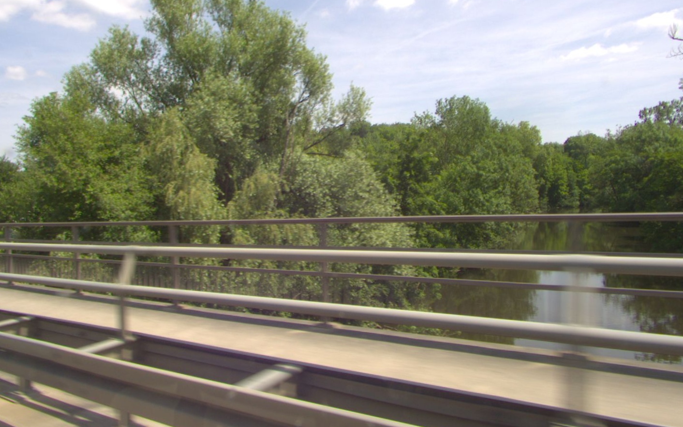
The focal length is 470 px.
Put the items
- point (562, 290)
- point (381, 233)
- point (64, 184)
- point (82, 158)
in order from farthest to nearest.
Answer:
point (381, 233), point (82, 158), point (64, 184), point (562, 290)

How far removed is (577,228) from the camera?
4.15m

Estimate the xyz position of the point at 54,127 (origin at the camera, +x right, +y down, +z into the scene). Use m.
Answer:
(-9.94, -2.86, 15.72)

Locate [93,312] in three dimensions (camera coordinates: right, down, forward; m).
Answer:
(-3.53, 1.35, 6.45)

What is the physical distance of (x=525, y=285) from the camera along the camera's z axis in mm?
4384

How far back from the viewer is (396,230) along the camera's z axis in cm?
2131

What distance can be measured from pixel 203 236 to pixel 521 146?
7389 cm

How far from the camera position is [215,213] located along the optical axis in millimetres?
16734

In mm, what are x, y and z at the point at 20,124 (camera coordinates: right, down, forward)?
(-12805, -3439, 17995)

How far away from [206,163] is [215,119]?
8.29 feet

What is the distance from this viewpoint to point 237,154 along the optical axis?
19.4 metres

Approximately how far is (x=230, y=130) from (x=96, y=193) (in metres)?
5.14

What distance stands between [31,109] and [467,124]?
167 ft

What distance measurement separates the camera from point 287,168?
20978 mm

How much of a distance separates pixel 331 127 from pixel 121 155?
1056cm

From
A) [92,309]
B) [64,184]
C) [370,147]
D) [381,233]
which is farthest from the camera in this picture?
[370,147]

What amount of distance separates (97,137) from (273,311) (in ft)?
39.2

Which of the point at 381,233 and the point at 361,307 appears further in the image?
the point at 361,307

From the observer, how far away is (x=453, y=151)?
64.6 m

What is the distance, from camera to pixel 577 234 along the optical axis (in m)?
4.18

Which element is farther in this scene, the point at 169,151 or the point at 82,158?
the point at 82,158

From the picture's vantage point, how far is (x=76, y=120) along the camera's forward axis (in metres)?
16.2
